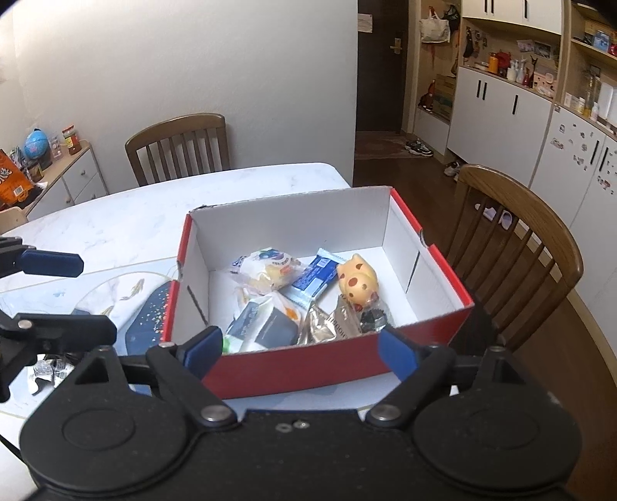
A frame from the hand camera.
The estimated depth of point (105, 197) from the camera is 63 centimetres.
The distance from the camera to point (240, 24) comes out to 84 centimetres.
In this image, the depth of point (516, 227) is roughly 161 centimetres.
Weighing point (353, 29) against point (371, 263) for camera distance, the nearer is point (371, 263).
In this photo, of point (308, 118) and point (474, 64), the one closer to the camera is point (308, 118).
Straight-line distance, point (353, 29) to point (516, 227): 166 centimetres.
